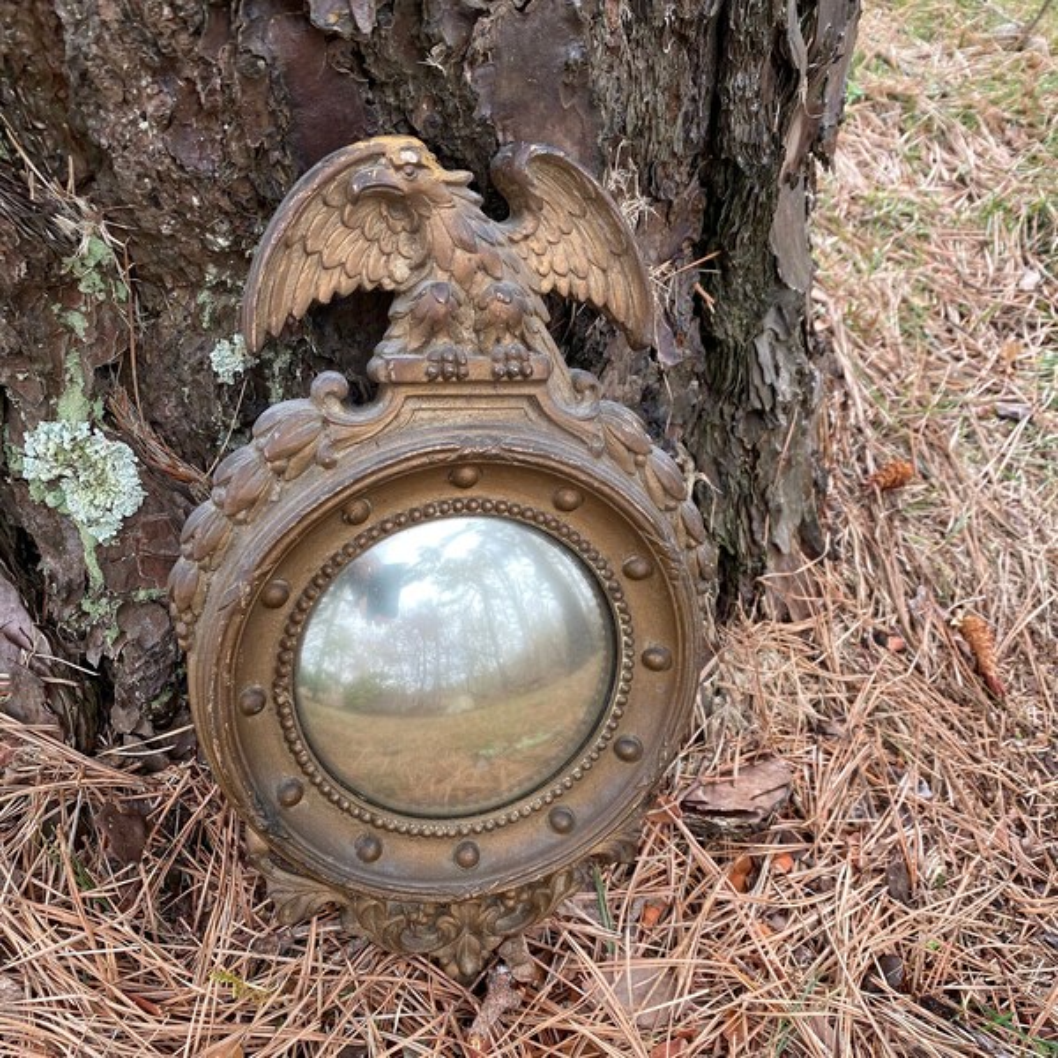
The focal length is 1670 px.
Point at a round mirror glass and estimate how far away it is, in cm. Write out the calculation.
Position in the image: (454, 665)
Edge pixels: (309, 743), (598, 588)
Apparent span = sqrt((598 - 309)^2 + (743 - 588)^2) = 328 px
Actual span ≈ 11.4 cm
Distance from the camera = focal length * actual span / apparent span = 1670 * 11.4 / 328 = 58.0 cm
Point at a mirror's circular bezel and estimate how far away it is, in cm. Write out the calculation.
Position in the image: (378, 512)
Edge pixels: (212, 762), (685, 561)
Apparent span = sqrt((685 - 212)^2 + (762 - 561)^2) = 514 px
Actual span ≈ 18.0 cm
Distance from the camera = focal length * actual span / apparent span = 1670 * 18.0 / 514 = 58.5 cm
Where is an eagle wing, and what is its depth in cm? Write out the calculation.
Position in the image: (330, 244)
Edge pixels: (242, 320), (408, 196)
Apparent span = sqrt((408 - 242)^2 + (320 - 196)^2) = 207 px
Actual span ≈ 7.0 cm
Distance from the camera = focal length * actual span / apparent span = 1670 * 7.0 / 207 = 56.5 cm
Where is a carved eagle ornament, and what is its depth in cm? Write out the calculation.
Position in the image: (450, 253)
Edge pixels: (260, 245), (640, 263)
Apparent span = sqrt((640 - 260)^2 + (263 - 245)^2) = 380 px
Actual span ≈ 13.0 cm
Distance from the camera = focal length * actual span / apparent span = 1670 * 13.0 / 380 = 57.1 cm
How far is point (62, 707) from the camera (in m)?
0.66
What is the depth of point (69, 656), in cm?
65.6
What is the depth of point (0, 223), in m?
0.58
